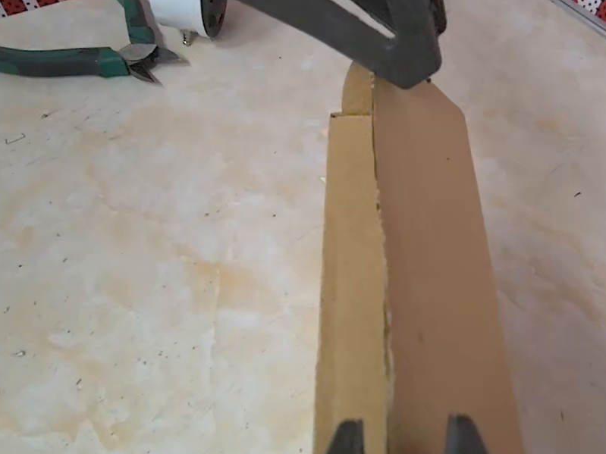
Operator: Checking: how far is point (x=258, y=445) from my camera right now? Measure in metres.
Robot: It's about 0.283 metres away.
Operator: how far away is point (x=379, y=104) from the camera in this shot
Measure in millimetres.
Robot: Depth: 151 millimetres.
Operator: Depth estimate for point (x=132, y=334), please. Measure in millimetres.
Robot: Around 325 millimetres.
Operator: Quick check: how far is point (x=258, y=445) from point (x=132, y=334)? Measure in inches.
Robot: About 3.9 inches apart.
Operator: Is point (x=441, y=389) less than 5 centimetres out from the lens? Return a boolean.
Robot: false
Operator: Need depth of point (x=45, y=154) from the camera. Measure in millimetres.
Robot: Looks like 413 millimetres.
